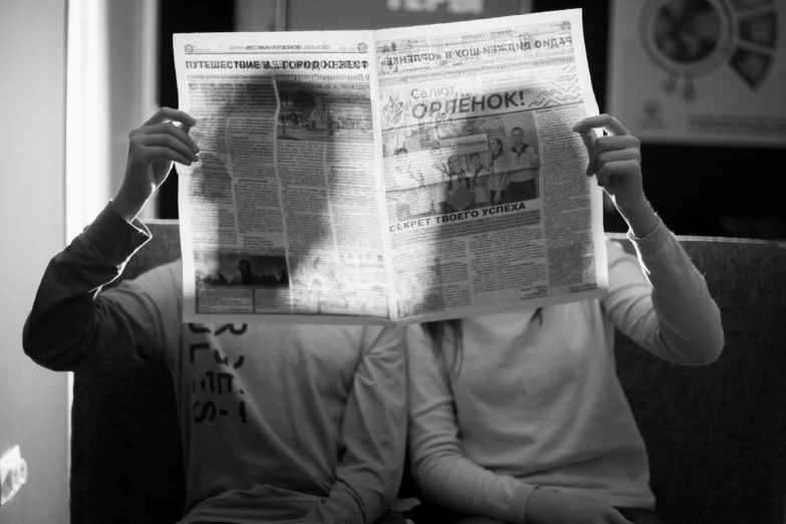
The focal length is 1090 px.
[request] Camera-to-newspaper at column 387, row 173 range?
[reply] around 1.54 m
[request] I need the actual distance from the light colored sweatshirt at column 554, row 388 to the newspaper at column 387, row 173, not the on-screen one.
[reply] around 0.46 m
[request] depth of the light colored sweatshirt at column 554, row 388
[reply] around 1.73 m
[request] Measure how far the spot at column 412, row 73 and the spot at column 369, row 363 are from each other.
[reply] around 0.48 m
